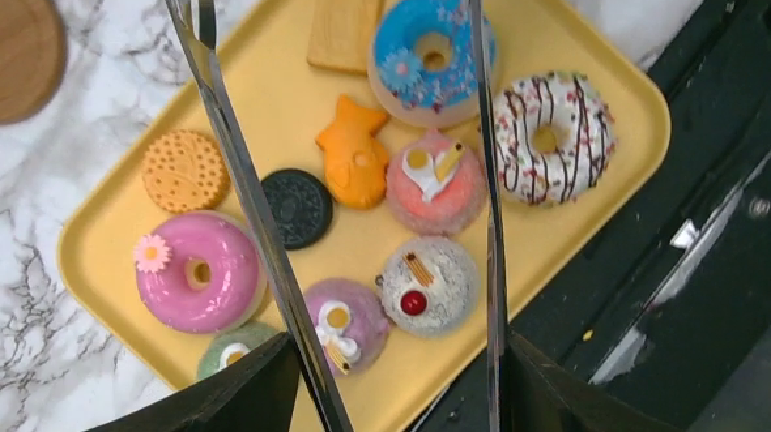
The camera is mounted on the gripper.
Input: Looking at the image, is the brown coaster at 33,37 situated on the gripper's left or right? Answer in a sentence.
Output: It's left for the brown coaster at 33,37.
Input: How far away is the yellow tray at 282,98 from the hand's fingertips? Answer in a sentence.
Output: It's 201mm.
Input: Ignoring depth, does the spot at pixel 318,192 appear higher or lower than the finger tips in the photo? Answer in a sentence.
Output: The spot at pixel 318,192 is higher in the photo.
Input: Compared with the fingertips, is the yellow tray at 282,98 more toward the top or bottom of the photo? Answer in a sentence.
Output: The yellow tray at 282,98 is closer to the top edge than the fingertips.
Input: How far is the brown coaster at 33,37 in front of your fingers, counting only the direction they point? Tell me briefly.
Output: Roughly 213mm.
